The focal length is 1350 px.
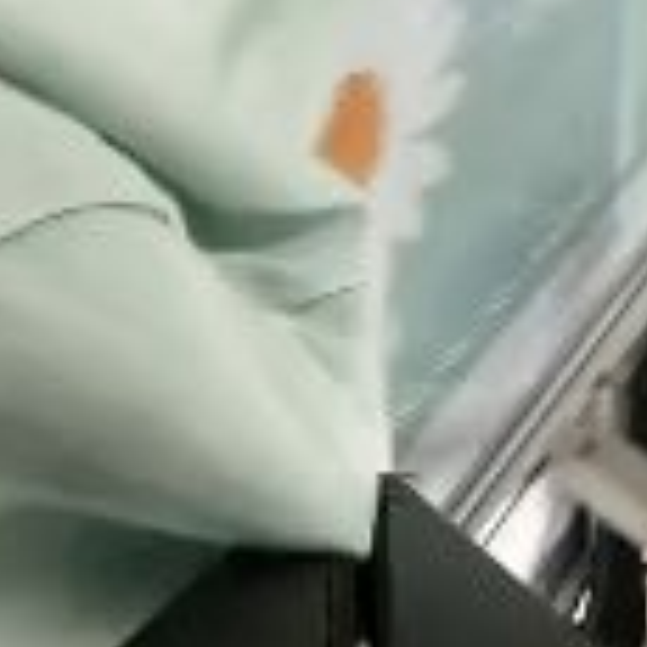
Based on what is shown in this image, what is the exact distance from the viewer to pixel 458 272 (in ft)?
1.398

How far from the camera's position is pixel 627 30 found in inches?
18.83

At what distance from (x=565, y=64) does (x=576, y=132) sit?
0.114 feet

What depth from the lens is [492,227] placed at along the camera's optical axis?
1.432 feet

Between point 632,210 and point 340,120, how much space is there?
245mm

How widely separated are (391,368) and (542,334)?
120 millimetres

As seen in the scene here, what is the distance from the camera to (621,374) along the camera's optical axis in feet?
1.920

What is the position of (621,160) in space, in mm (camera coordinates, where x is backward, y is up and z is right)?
(-519, 63, 115)

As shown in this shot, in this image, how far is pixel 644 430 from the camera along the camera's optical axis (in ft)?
1.979

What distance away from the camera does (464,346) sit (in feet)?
1.468

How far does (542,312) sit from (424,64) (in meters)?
0.163

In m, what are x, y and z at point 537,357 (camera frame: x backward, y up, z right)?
(-0.508, -0.013, 0.081)

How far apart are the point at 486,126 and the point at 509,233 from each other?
5.3cm

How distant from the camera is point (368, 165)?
1.163 feet

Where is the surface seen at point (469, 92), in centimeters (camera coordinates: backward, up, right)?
(-39.0, 6.7, 4.2)

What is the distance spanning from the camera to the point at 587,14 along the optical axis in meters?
0.444

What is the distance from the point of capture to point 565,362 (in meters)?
0.538

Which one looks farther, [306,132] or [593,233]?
[593,233]

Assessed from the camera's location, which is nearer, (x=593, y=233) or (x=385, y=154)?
(x=385, y=154)

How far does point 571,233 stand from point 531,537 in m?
0.138
